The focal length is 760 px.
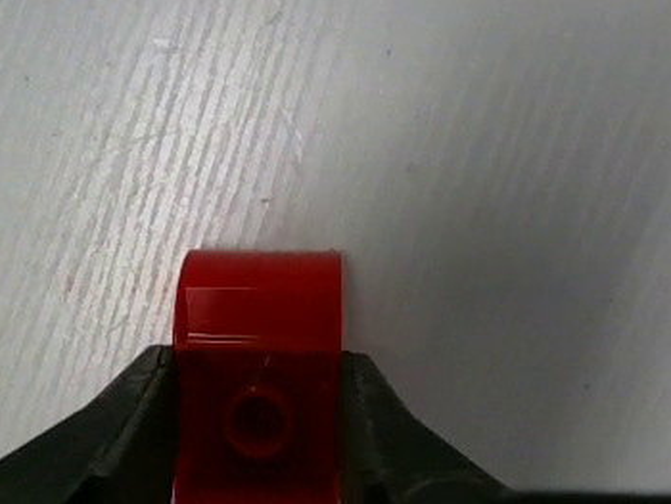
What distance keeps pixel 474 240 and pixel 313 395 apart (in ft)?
0.165

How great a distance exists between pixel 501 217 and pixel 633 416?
53mm

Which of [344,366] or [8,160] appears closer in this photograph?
[344,366]

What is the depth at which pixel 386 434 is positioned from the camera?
99 millimetres

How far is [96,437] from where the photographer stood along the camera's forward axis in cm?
9.4

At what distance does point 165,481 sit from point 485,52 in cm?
10.6

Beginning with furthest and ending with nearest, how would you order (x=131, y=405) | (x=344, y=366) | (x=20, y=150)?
(x=20, y=150)
(x=344, y=366)
(x=131, y=405)

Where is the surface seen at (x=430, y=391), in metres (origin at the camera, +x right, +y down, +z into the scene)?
(0.021, 0.031, 0.165)

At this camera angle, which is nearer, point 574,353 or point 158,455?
point 158,455

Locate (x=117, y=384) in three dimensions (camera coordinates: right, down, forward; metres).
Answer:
(-0.035, 0.021, 0.119)

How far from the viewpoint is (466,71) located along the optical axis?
0.526 feet

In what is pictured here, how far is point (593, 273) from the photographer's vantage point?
164mm

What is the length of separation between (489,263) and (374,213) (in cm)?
2.7

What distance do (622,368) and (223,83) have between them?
10.5 centimetres

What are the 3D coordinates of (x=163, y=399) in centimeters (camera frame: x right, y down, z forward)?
(-2.9, 2.5, 12.3)

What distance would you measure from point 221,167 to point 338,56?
0.111 feet

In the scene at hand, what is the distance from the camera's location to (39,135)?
159mm

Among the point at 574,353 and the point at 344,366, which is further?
the point at 574,353

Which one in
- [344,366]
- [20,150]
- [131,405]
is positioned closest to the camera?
[131,405]

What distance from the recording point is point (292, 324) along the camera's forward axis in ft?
0.454

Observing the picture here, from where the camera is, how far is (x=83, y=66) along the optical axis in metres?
0.158

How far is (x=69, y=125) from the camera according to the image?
0.522ft

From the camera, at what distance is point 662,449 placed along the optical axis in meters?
0.168
